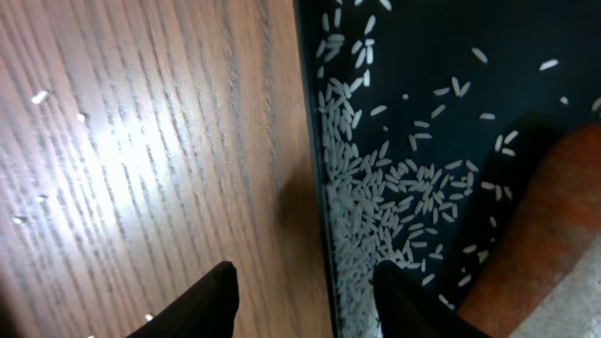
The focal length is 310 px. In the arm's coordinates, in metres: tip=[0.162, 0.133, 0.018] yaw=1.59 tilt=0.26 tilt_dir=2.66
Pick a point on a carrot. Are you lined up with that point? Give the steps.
Carrot: pixel (554, 226)
Going straight down, the gripper lands at: (289, 226)
Gap right in the image ≈ 0.108 m
Gap up in the image ≈ 0.005 m
Image right, in the arm's axes = (cos(yaw), sin(yaw)) = (cos(1.59), sin(1.59)) = (-0.019, 1.000)
Image up, in the arm's axes = (-sin(yaw), cos(yaw)) = (-1.000, -0.019)
Move = gap right * image right + gap up * image up = 0.108 * (-0.019, 1.000) + 0.005 * (-1.000, -0.019) = (-0.007, 0.108) m
Target = tip + move = (0.162, 0.133) + (-0.007, 0.108) = (0.155, 0.241) m
Distance to move = sqrt((-0.007)^2 + 0.108^2) = 0.108 m
Lined up (within 0.02 m)? 0.108 >= 0.02, so no
